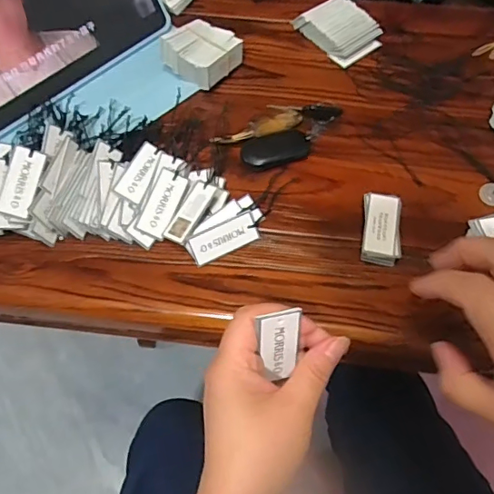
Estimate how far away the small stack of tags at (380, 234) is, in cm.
41.7
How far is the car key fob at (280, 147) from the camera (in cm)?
46.9
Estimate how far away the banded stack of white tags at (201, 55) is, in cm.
51.4
